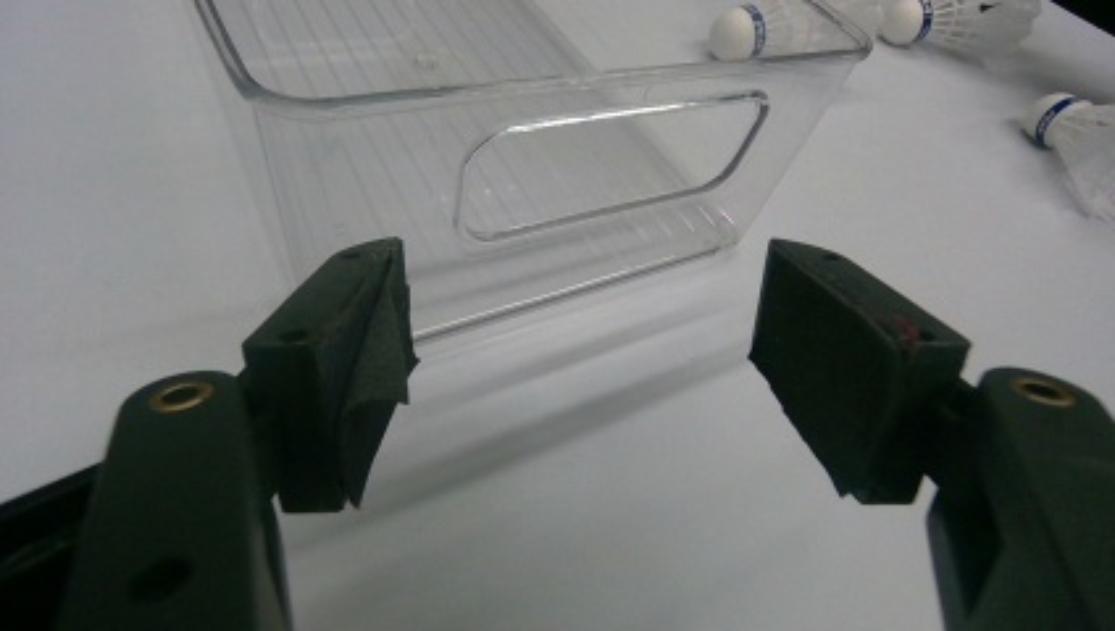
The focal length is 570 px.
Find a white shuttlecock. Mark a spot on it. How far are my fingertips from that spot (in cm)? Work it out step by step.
Where the fingertips would meet: at (583, 291), depth: about 10.8 cm
White shuttlecock: at (976, 27), depth: about 37.6 cm
Forward = object depth - fingertip depth = 37.6 - 10.8 = 26.8 cm
Right of the fingertips: about 27.3 cm
Down from the fingertips: about -18.7 cm
Distance = sqrt(forward^2 + right^2 + down^2) = sqrt(26.8^2 + 27.3^2 + (-18.7)^2) = 42.6 cm
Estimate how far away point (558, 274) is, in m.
0.187
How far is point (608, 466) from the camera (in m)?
0.152
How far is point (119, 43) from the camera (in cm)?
21.0
